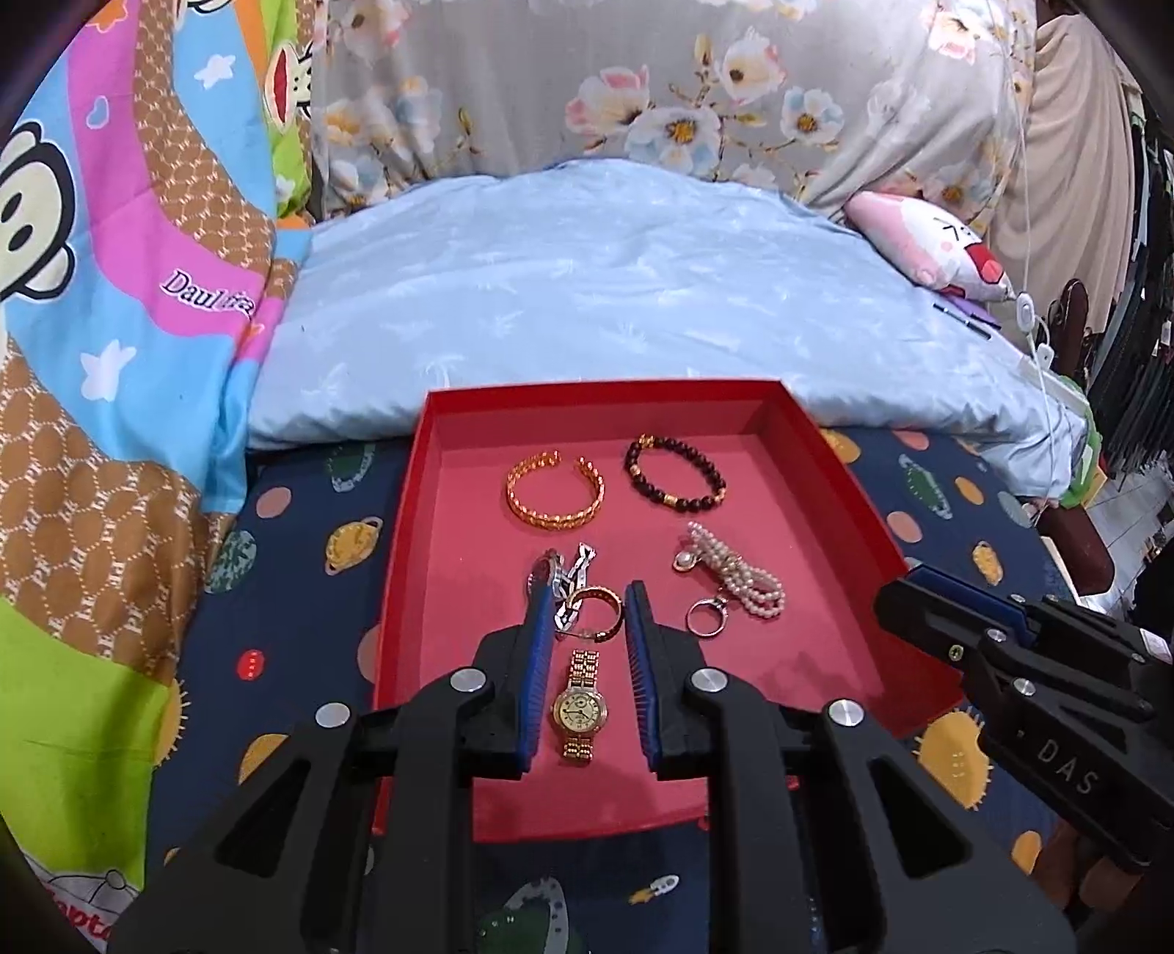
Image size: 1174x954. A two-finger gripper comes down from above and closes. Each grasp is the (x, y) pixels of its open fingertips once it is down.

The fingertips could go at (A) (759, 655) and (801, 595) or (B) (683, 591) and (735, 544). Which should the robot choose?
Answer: B

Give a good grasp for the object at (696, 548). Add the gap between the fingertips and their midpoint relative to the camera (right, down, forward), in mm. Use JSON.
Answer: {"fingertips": [[692, 606], [744, 540]], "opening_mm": 57, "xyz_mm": [72, 51, 233]}

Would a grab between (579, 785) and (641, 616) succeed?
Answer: No

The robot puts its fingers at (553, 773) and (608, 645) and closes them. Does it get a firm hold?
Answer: Yes

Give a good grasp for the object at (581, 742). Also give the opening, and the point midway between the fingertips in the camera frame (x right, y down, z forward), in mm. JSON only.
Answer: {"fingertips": [[535, 691], [631, 721]], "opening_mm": 44, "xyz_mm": [-2, 100, 178]}

